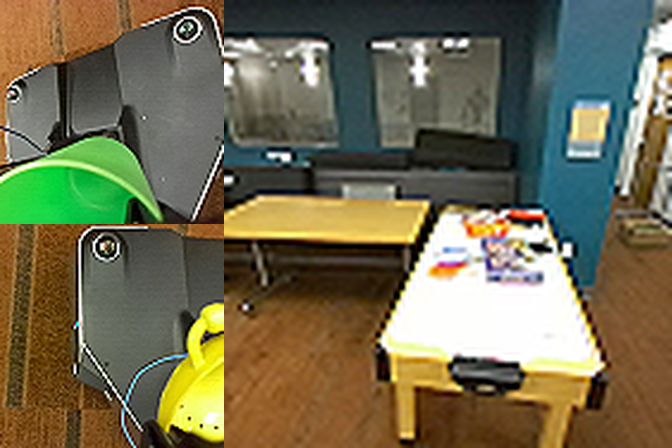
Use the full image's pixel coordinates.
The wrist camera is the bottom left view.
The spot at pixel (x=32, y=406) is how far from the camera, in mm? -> 702 millimetres.
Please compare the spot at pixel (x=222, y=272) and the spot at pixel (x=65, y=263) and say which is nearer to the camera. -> The spot at pixel (x=222, y=272).
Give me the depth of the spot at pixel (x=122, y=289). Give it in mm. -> 450 millimetres.
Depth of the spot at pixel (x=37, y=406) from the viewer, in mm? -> 704 millimetres.
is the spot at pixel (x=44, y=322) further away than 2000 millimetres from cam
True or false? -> False.
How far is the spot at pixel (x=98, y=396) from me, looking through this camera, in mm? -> 728 millimetres.
